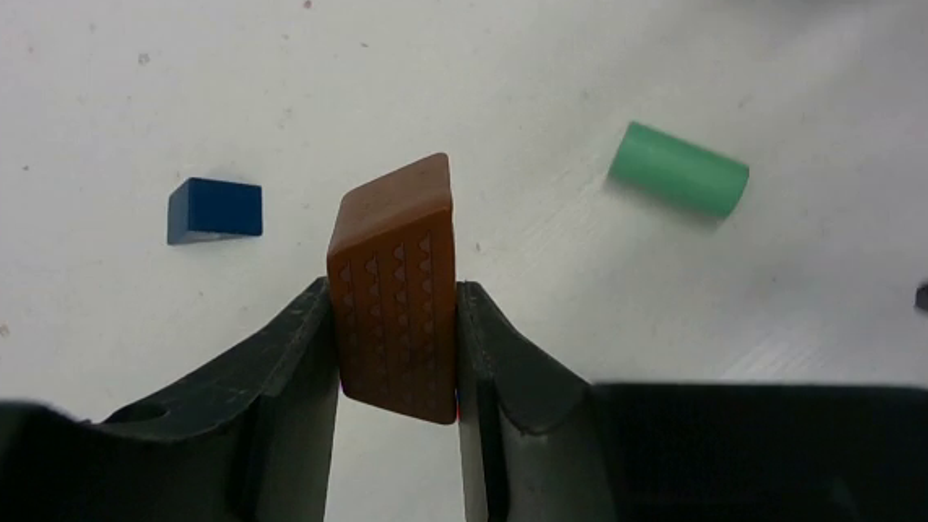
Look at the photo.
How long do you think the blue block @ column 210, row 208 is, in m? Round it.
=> I make the blue block @ column 210, row 208 about 0.05 m.
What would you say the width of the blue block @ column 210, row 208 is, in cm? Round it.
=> roughly 3 cm
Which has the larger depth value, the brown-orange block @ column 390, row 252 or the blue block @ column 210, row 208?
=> My answer is the blue block.
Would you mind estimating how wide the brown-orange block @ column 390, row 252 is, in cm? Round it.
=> I'd say 3 cm.
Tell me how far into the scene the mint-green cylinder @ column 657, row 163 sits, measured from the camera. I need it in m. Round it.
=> Roughly 0.30 m from the viewpoint.
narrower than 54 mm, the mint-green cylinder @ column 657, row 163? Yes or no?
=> yes
